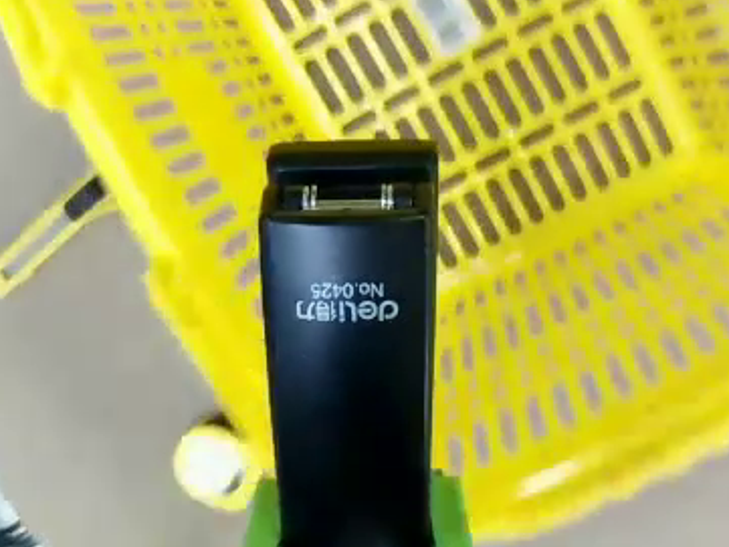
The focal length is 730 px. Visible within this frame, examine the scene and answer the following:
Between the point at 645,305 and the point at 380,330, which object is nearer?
the point at 380,330

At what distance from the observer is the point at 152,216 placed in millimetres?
243

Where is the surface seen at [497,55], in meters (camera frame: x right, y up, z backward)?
(0.072, 0.118, -0.383)

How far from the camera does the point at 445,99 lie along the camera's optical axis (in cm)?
39.3

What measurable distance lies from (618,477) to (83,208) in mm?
341

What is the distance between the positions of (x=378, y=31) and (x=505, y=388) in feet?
0.673

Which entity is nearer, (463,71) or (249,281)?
(249,281)

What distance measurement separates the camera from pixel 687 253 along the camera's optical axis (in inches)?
12.47

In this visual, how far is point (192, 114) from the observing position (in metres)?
0.293

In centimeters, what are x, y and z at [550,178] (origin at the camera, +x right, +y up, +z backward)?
(10.3, 5.3, -39.7)

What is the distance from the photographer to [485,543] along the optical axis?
0.474m

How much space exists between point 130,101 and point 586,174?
0.823 ft

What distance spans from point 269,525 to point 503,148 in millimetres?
309

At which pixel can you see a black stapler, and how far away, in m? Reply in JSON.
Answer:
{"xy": [346, 376], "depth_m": 0.110}

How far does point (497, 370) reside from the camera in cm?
32.5

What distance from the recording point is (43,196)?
0.445 meters

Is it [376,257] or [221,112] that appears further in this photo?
[221,112]

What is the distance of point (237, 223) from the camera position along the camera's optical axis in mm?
288
